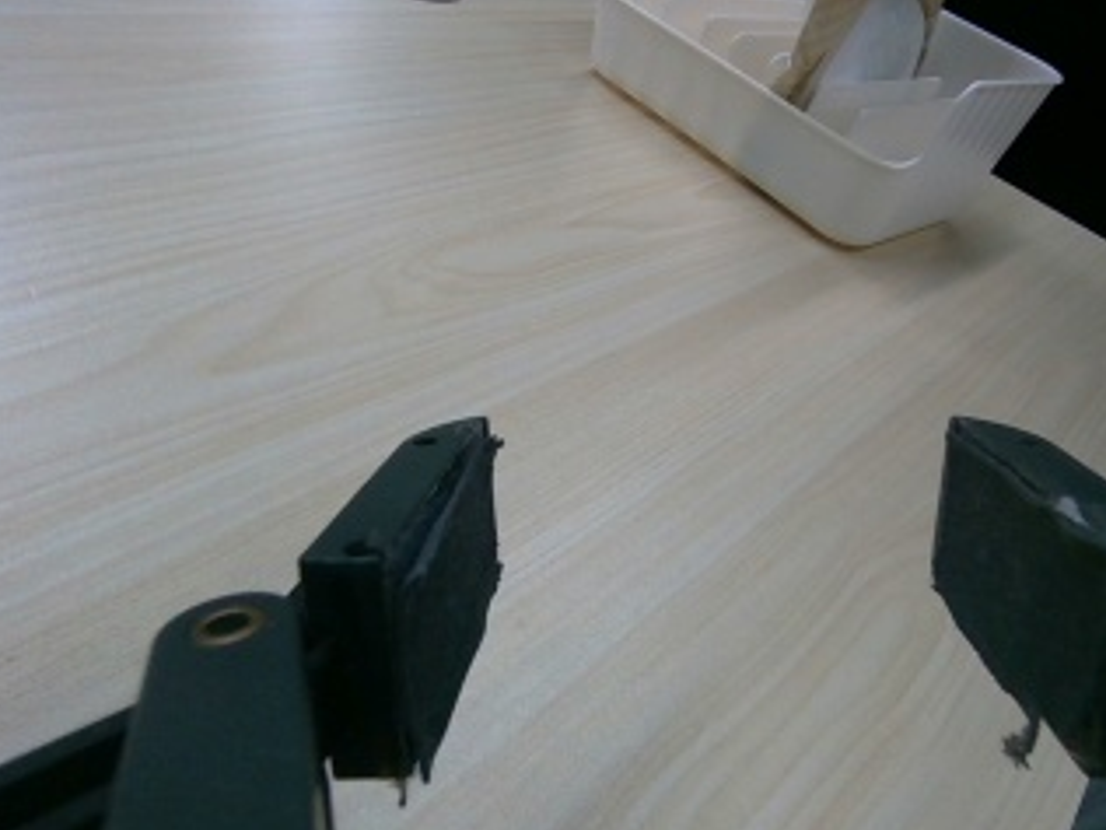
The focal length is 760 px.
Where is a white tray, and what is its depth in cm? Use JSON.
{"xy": [883, 169], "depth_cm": 34.1}
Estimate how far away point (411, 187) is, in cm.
31.2
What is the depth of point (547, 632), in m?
0.187
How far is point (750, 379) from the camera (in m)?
0.285
